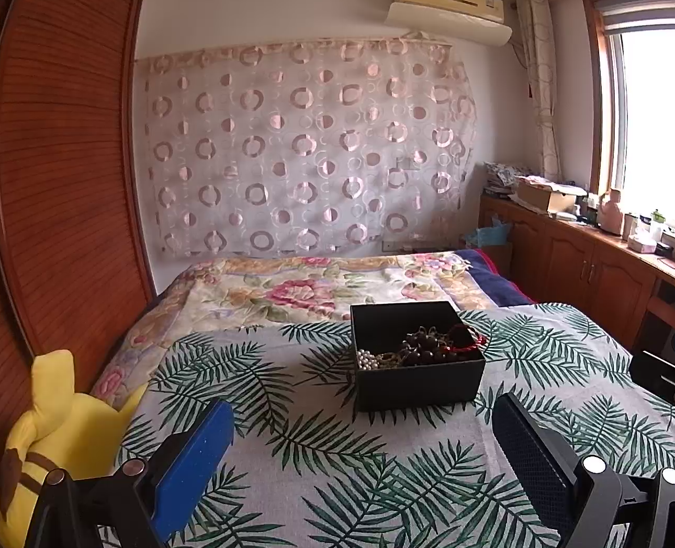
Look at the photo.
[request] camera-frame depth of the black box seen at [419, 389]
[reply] The depth is 29.1 cm.
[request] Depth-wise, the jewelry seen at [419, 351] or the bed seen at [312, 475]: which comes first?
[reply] The bed is closer.
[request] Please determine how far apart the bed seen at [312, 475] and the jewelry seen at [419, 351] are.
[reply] Roughly 18.0 cm.
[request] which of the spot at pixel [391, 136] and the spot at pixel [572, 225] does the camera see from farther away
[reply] The spot at pixel [391, 136] is the farther one.
